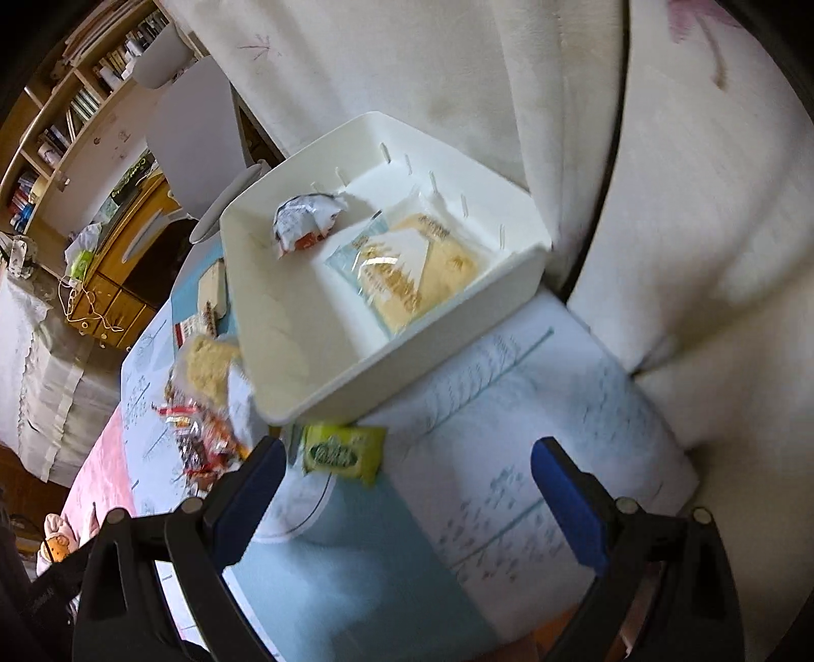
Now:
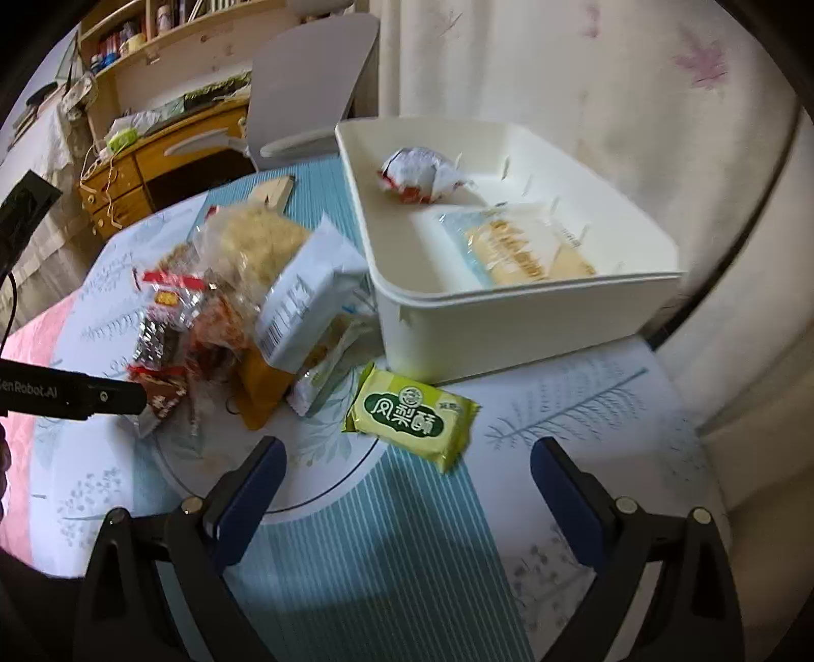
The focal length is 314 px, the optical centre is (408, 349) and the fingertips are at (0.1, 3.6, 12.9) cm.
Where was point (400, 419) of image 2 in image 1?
[331, 459]
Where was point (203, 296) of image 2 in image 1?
[201, 414]
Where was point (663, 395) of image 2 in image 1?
[576, 352]
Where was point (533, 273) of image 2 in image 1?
[405, 292]
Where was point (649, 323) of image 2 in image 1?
[550, 278]
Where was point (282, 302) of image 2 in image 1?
[237, 417]
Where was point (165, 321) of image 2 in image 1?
[189, 437]
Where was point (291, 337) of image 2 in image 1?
[252, 435]
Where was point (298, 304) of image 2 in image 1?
[243, 418]
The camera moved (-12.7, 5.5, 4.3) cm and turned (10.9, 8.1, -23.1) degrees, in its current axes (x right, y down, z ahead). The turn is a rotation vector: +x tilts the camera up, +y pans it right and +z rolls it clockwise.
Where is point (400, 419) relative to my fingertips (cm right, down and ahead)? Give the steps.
Match in image 1: (331, 459)
Lens distortion: small
Without the rotation = (331, 459) rotated by (-10.9, -8.1, 23.1) degrees = (218, 483)
Disparity in x = 218 − 400 = -182 px
Pixels from centre = 218 − 408 = -190 px
Depth = (focal length × move right − pixels from centre × move ahead) / disparity = (314 × (-12.7) − (-190) × 4.3) / (-182) = (-3987.8 − (-817)) / (-182) = -3170.8 / (-182) = 17.4 cm
Right of the camera = (x − centre x) × depth / focal length = (400 − 408) × 17.4 / 314 = -0.4 cm
Down from the camera = (y − centre y) × depth / focal length = (419 − 349) × 17.4 / 314 = 3.9 cm
Offset = (right, down, depth) − fingertips = (-0.4, 3.9, 17.4) − (0.1, 3.6, 12.9) = (-0.5, 0.3, 4.5) cm
Would the fingertips close on that exact spot? no
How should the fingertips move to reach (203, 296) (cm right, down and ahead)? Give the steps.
Match in image 1: (201, 414)
Lens distortion: too large to triangulate
Estimated depth ≈ 19.1 cm
Right of the camera ≈ -15.0 cm
Down from the camera ≈ -3.9 cm
Offset = (right, down, depth) − fingertips = (-15.0, -3.9, 19.1) − (0.1, 3.6, 12.9) = (-15.1, -7.5, 6.2) cm
Would the fingertips close on that exact spot? no
